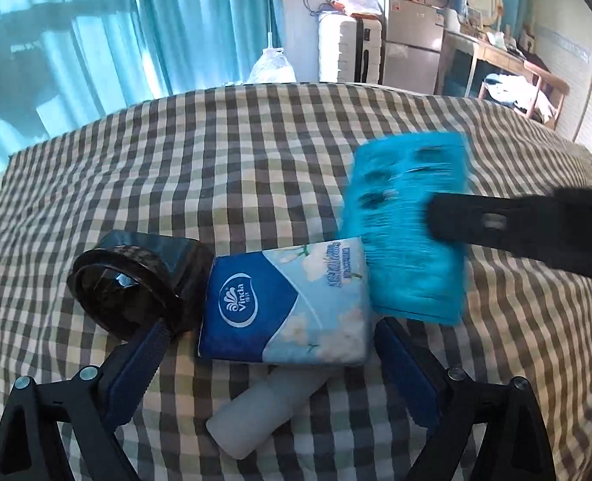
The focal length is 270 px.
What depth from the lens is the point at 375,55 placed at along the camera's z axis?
116.7 cm

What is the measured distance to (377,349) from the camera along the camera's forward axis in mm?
102

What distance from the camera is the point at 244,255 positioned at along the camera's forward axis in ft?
0.42

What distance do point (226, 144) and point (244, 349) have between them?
0.501ft

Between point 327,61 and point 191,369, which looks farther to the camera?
point 327,61

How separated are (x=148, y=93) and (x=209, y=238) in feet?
6.03

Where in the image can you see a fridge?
(411, 43)

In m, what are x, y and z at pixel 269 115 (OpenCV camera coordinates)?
(-0.020, -0.106, 0.208)

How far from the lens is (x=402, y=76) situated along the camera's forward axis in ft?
4.19

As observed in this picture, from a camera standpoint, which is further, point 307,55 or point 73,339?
point 307,55

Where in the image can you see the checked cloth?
[238,164]

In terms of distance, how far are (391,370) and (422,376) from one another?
0.02 m

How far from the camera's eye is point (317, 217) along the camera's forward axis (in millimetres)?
159

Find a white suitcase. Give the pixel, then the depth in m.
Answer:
[350,47], 1.129 m

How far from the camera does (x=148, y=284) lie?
0.320 ft

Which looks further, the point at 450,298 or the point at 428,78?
the point at 428,78

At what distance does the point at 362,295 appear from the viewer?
0.318ft

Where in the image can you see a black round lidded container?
[129, 277]

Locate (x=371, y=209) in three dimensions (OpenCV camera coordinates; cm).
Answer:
(3.9, -1.6, 13.3)

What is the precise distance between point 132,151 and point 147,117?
0.133 ft

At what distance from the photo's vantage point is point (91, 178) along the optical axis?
18.0cm

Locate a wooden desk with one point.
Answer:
[511,64]

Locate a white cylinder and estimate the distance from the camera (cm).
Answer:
(268, 411), 9.5 cm
